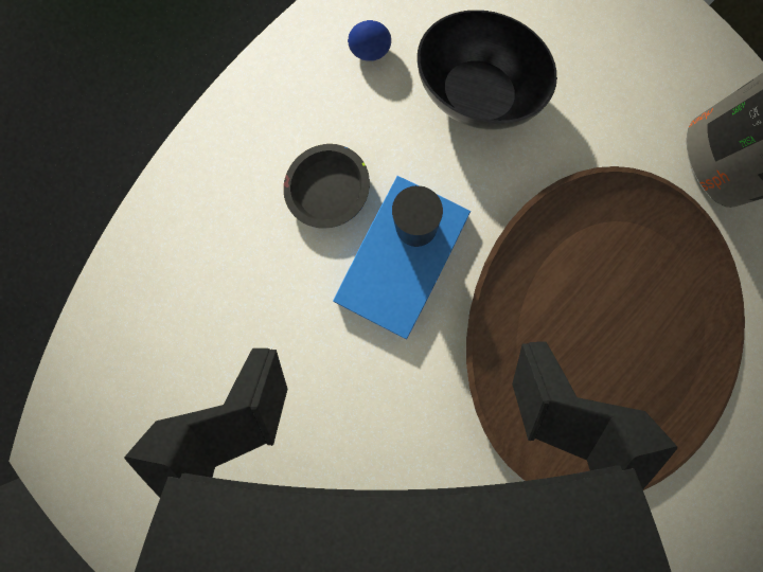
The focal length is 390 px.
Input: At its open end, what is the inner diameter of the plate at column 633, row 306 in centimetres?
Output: 20.5 cm.
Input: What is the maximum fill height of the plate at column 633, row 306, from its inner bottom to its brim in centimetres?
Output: 1.4 cm.
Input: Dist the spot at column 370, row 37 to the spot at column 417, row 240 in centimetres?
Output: 13.1 cm.
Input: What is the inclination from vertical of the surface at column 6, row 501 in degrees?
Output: 0 deg.
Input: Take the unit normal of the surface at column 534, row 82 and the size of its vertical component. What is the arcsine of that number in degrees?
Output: 31 deg.
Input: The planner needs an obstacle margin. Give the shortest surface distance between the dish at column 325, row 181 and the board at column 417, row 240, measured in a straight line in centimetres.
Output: 0.9 cm.
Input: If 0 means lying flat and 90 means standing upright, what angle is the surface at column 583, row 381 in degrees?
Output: 0 deg.
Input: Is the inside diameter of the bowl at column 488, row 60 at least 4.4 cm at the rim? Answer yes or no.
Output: Yes.
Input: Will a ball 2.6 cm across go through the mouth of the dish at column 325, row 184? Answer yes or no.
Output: Yes.
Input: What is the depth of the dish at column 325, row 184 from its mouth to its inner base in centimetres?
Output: 0.9 cm.
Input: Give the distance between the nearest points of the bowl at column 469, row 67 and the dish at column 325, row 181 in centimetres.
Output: 5.3 cm.
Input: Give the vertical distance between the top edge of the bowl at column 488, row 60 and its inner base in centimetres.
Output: 3.3 cm.
